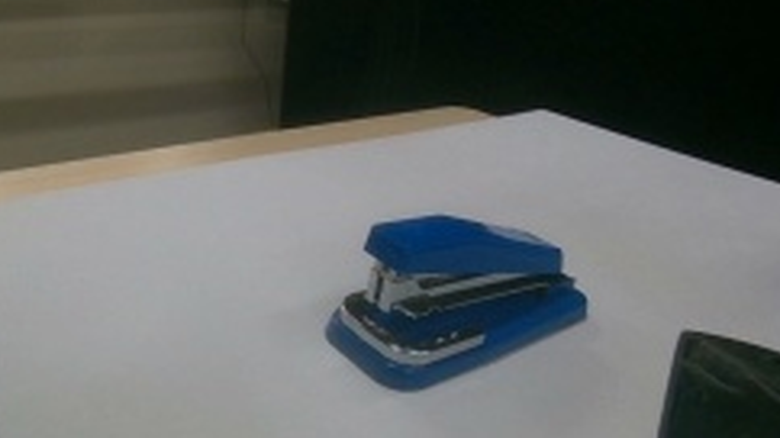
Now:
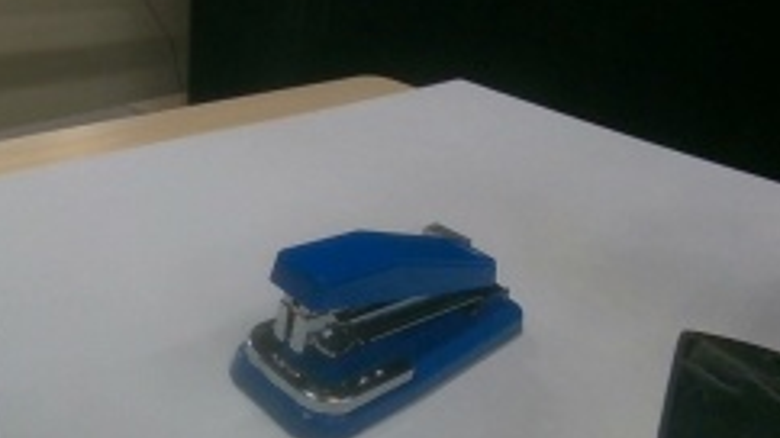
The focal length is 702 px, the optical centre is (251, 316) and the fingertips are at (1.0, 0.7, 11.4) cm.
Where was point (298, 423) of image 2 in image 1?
[382, 371]
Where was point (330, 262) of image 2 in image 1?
[416, 235]
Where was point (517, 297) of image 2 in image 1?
[582, 288]
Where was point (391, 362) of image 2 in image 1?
[465, 328]
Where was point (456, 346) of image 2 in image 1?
[525, 322]
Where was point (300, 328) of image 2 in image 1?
[388, 290]
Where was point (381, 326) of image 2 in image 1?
[458, 297]
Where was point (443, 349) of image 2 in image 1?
[513, 323]
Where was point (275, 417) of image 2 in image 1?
[362, 366]
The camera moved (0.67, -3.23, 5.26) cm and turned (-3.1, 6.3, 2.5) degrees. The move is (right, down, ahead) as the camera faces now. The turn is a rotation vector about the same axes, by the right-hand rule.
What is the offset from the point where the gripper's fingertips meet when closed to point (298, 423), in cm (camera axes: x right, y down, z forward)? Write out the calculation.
Match in image 1: (382, 371)
Lens distortion: small
Without the rotation = (382, 371) rotated by (3.1, -6.3, -2.5) degrees = (305, 328)
Shift in y = 328 - 423 = -95 px
Pixels from centre = 328 - 316 = 12 px
Depth = (focal length · move down - pixels from centre · move ahead) / shift = (702 · (-3.23) - 12 · 5.26) / (-95) = (-2267.46 - 63.12) / (-95) = -2330.58 / (-95) = 24.5 cm
Right of the camera = (x - centre x) · depth / focal length = (298 - 251) · 24.5 / 702 = 1.6 cm
Down from the camera = (y - centre y) · depth / focal length = (423 - 316) · 24.5 / 702 = 3.7 cm
Offset = (right, down, depth) - fingertips = (1.6, 3.7, 24.5) - (1.0, 0.7, 11.4) = (0.6, 3.0, 13.1) cm
Between the fingers? no
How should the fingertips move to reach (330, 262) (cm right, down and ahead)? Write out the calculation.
Match in image 1: (416, 235)
Lens distortion: small
Without the rotation = (416, 235) rotated by (3.1, -6.3, -2.5) degrees = (333, 193)
Shift in y = 193 - 262 = -69 px
Pixels from centre = 193 - 316 = -123 px
Depth = (focal length · move down - pixels from centre · move ahead) / shift = (702 · (-3.23) - (-123) · 5.26) / (-69) = (-2267.46 - (-646.98)) / (-69) = -1620.48 / (-69) = 23.5 cm
Right of the camera = (x - centre x) · depth / focal length = (330 - 251) · 23.5 / 702 = 2.6 cm
Down from the camera = (y - centre y) · depth / focal length = (262 - 316) · 23.5 / 702 = -1.8 cm
Offset = (right, down, depth) - fingertips = (2.6, -1.8, 23.5) - (1.0, 0.7, 11.4) = (1.6, -2.5, 12.1) cm
Between the fingers? no
